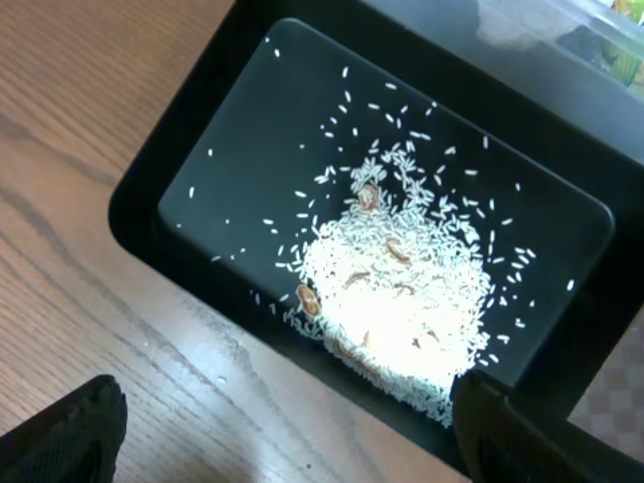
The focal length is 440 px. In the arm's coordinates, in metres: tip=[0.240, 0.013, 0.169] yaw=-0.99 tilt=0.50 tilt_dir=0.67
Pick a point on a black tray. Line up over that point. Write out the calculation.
Black tray: at (580, 173)
Going straight down, the gripper lands at: (294, 308)
Error right in the picture ≈ 0.167 m
Error up in the picture ≈ 0.083 m
Picture right, in the arm's axes = (cos(yaw), sin(yaw)) = (cos(-0.99), sin(-0.99)) = (0.549, -0.836)
Picture up, in the arm's axes = (-sin(yaw), cos(yaw)) = (0.836, 0.549)
Move = error right × picture right + error up × picture up = 0.167 × (0.549, -0.836) + 0.083 × (0.836, 0.549) = (0.161, -0.094) m
New position = tip + move = (0.240, 0.013) + (0.161, -0.094) = (0.401, -0.081) m
Length of the move = √(0.161² + (-0.094)²) = 0.186 m
Lined up before the move (within 0.02 m)? 0.186 ≥ 0.02, so no
